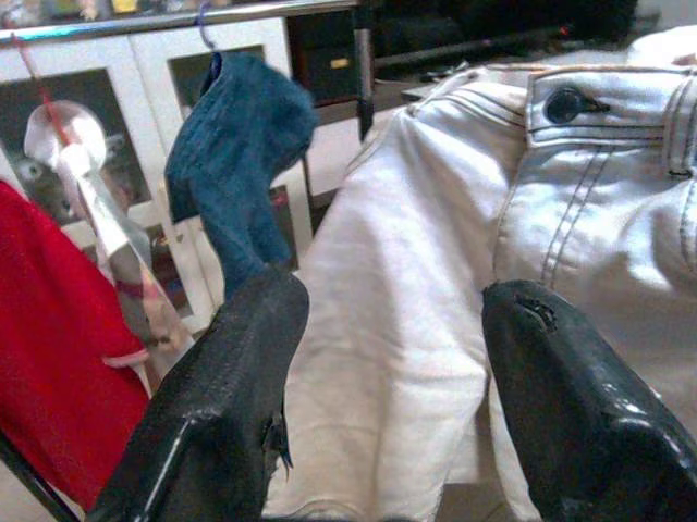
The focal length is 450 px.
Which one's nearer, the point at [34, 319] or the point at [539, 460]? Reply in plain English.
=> The point at [539, 460] is closest.
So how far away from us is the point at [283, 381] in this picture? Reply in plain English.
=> I'd say 8.9cm.
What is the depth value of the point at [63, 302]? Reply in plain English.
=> Its depth is about 46.2cm.
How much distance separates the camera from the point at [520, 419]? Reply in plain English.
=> Estimated at 7.9cm.
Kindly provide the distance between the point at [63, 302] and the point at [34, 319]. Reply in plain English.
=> That's roughly 5.3cm.
